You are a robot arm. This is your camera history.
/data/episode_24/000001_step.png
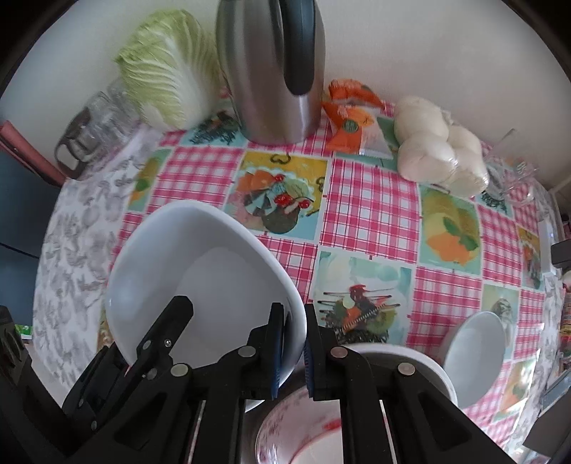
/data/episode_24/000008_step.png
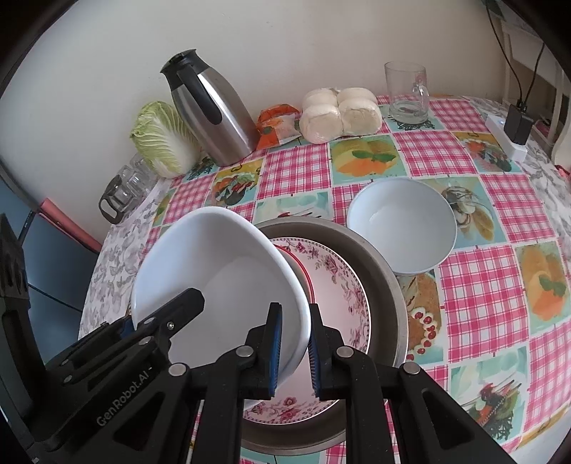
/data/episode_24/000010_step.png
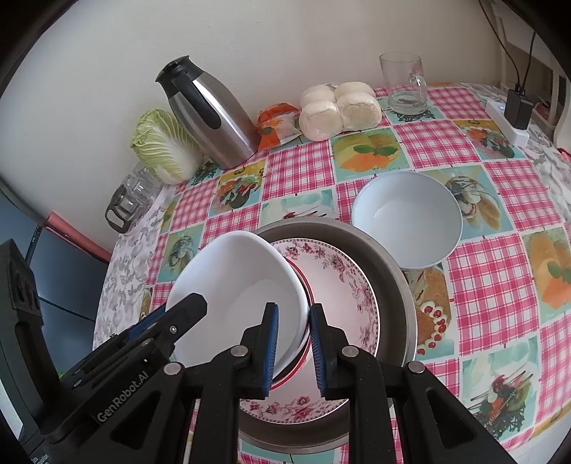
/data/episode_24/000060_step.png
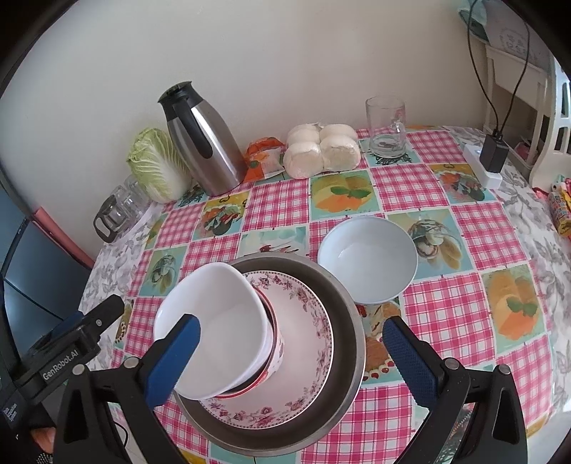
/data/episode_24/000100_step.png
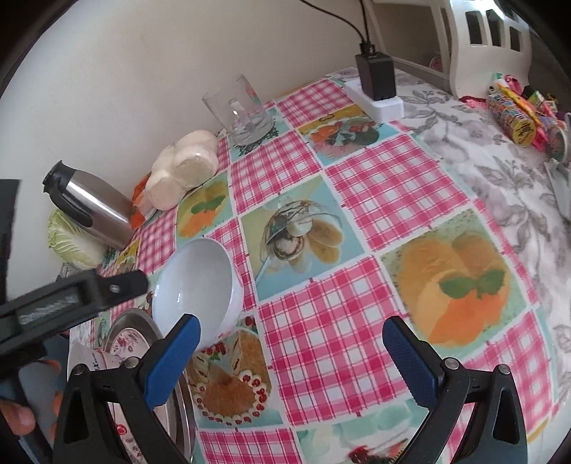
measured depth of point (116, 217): 37.5 cm
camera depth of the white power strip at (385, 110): 23.1 cm
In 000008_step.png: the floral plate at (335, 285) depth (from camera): 20.1 cm
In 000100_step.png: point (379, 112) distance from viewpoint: 23.6 cm
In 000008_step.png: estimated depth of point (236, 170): 42.2 cm
